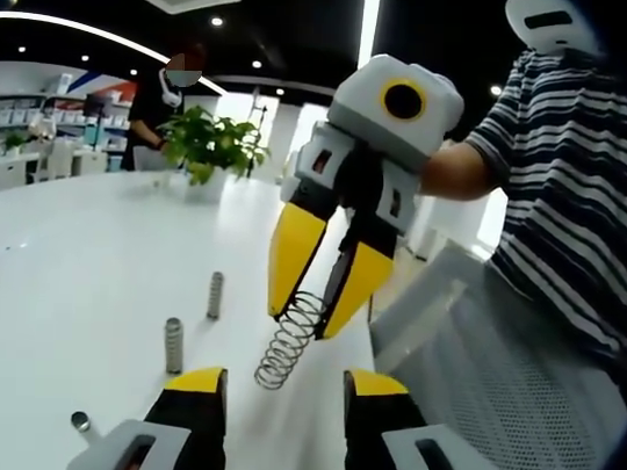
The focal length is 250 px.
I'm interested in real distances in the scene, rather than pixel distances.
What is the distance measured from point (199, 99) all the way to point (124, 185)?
5137 millimetres

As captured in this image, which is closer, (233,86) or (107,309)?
(107,309)

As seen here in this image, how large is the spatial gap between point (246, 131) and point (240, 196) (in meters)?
0.353

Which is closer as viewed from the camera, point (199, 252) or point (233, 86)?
point (199, 252)

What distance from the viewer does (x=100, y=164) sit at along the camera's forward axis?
7.036 ft

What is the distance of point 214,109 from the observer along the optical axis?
15.339 feet

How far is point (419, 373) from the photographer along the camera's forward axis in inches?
9.76

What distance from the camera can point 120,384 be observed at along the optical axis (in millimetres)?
123

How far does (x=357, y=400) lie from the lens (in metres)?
0.078

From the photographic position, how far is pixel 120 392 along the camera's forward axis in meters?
0.116

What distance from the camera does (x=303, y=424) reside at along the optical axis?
0.158 metres

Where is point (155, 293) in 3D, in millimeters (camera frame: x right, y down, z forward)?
(-197, 70, 255)

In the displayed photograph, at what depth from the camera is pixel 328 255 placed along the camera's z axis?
1.960ft

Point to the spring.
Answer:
(292, 341)

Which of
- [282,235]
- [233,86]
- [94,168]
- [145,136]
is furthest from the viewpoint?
[233,86]

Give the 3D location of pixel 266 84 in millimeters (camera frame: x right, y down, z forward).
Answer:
(-881, -3140, 4331)

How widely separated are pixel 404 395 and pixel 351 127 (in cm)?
15.6

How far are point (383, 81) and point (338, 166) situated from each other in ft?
0.204
